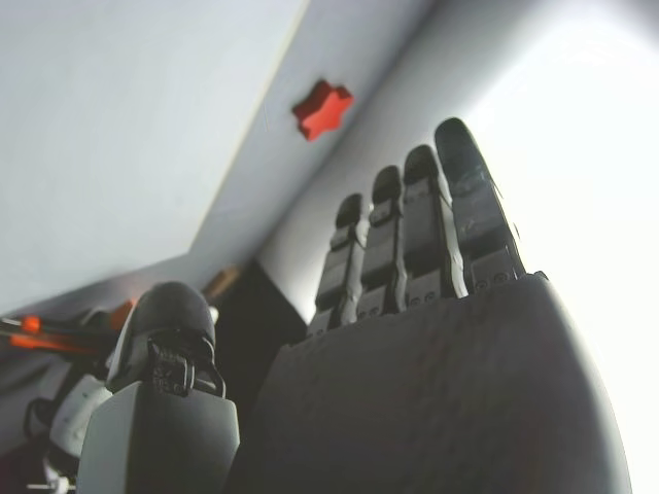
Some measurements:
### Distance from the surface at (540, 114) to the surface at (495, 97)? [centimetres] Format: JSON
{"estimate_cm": 4.5}

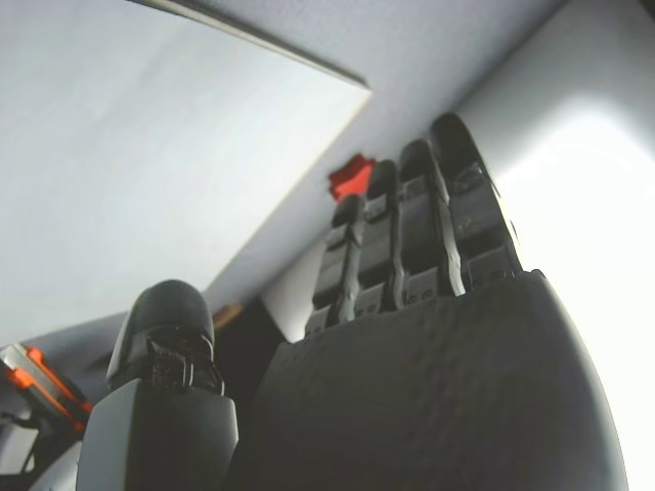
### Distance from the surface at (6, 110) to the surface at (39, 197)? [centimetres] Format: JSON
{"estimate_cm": 4.7}

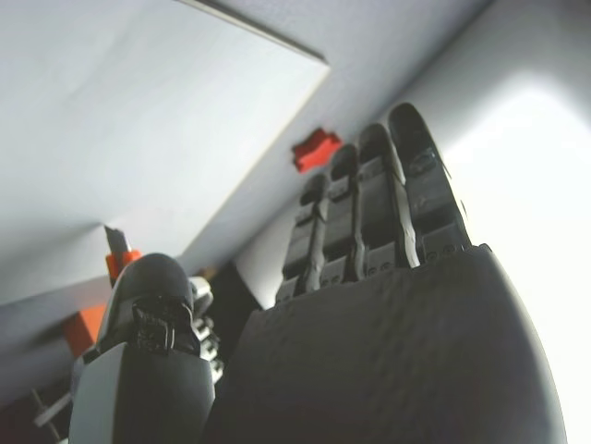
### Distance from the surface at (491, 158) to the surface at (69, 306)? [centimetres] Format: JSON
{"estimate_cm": 48.1}

